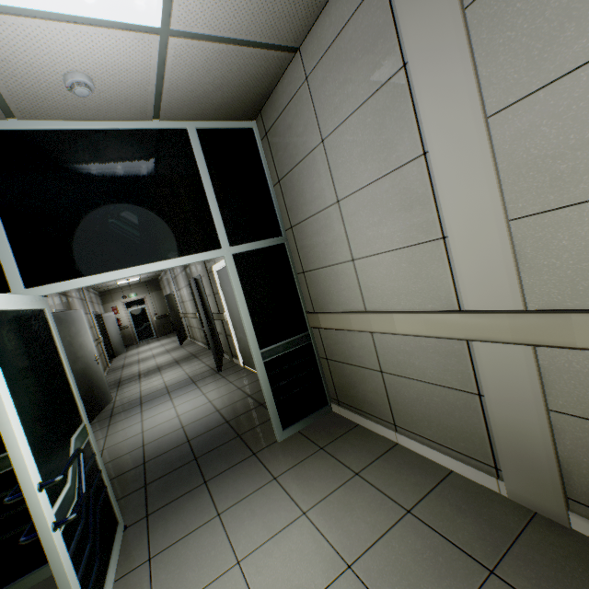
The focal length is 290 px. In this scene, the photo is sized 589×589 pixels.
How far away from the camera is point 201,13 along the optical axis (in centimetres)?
176

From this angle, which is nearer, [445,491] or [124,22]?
[124,22]

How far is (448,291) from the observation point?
69.7 inches

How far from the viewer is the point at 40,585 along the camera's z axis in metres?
2.08

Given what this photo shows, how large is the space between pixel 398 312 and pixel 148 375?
7.57 m

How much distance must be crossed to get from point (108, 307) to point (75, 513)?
55.9ft

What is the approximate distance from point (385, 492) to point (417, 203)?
1.96 meters

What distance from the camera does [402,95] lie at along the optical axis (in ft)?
5.52

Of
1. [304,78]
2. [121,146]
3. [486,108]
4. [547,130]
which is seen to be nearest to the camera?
[547,130]

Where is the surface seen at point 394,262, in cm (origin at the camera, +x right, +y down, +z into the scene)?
(70, -22, 206)

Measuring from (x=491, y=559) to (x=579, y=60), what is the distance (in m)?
2.24

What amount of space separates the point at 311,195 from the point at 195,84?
1.26 metres

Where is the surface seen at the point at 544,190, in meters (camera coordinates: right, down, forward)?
(1.08, -0.45, 1.27)

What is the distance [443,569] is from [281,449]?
1.67 metres

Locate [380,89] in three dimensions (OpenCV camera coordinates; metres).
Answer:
(0.52, -1.24, 1.79)

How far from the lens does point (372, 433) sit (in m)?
2.76

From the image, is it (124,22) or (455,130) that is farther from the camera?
(124,22)

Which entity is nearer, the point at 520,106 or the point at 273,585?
the point at 520,106

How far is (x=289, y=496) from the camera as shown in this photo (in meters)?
2.27

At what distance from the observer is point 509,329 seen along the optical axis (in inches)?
58.8

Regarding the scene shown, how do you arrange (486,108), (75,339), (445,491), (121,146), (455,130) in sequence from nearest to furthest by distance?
(486,108), (455,130), (445,491), (121,146), (75,339)

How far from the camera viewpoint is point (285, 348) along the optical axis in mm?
3164

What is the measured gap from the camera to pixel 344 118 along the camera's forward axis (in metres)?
2.09
